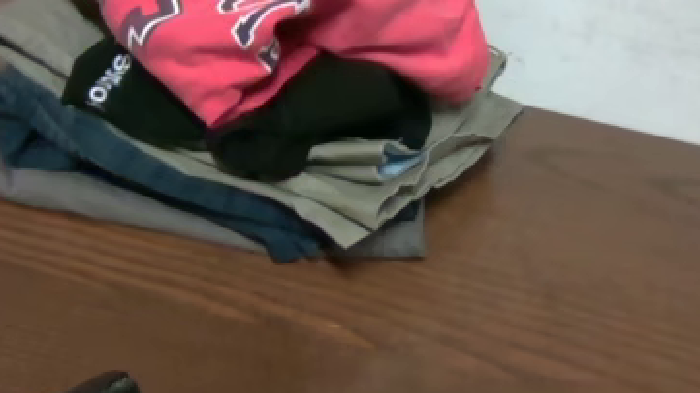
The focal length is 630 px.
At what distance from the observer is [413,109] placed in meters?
0.387

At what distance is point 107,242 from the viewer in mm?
373

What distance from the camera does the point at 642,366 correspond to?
13.02 inches

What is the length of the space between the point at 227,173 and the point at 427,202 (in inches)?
5.68

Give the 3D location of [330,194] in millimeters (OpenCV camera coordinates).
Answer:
(-9, -1, 349)

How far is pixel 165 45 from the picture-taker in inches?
12.77

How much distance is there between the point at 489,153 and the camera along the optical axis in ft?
1.674

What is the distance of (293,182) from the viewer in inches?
14.01

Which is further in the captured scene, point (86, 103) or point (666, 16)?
point (666, 16)

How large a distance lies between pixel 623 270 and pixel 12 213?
0.372 meters

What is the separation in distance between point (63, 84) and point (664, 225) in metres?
0.415

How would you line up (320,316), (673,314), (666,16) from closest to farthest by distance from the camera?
(320,316) → (673,314) → (666,16)

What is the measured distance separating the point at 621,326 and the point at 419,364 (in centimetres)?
13.0

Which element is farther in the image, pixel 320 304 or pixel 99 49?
pixel 99 49

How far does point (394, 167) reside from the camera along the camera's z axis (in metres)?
0.367

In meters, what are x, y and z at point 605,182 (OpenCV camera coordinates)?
(0.210, -0.011, 0.493)

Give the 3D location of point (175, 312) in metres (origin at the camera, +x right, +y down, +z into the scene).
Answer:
(-0.086, 0.058, 0.335)

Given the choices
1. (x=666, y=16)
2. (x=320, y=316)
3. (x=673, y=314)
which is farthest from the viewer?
(x=666, y=16)

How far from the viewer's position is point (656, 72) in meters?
0.552

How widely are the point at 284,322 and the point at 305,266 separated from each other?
1.80 inches

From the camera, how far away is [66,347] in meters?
0.311

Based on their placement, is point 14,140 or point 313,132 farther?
point 14,140

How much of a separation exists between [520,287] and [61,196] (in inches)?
10.68
